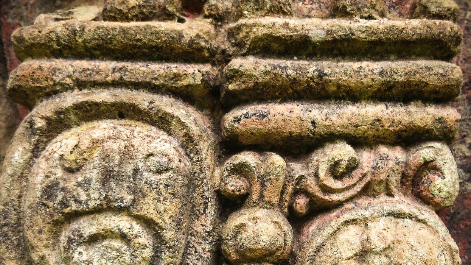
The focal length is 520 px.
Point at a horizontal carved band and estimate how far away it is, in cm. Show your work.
Position in the image: (341, 79)
Edge pixels: (226, 79), (460, 79)
Apparent span = 460 - 226 = 234 px
Actual span ~ 18.2 cm
Depth = focal length * actual span / apparent span = 520 * 18.2 / 234 = 40.4 cm
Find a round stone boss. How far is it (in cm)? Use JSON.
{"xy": [109, 209], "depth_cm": 39.5}
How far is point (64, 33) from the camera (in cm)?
41.0
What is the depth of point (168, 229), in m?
0.396
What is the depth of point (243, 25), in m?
0.410
